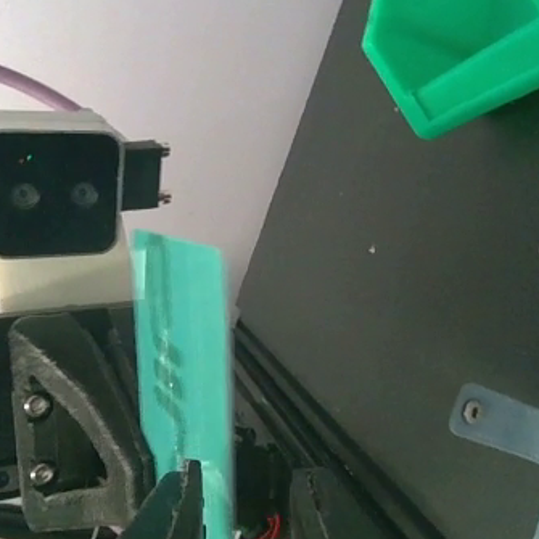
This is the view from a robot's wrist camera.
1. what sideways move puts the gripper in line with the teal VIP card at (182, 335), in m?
left 0.012 metres
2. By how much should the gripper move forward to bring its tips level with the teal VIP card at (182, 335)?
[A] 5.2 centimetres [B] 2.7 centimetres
B
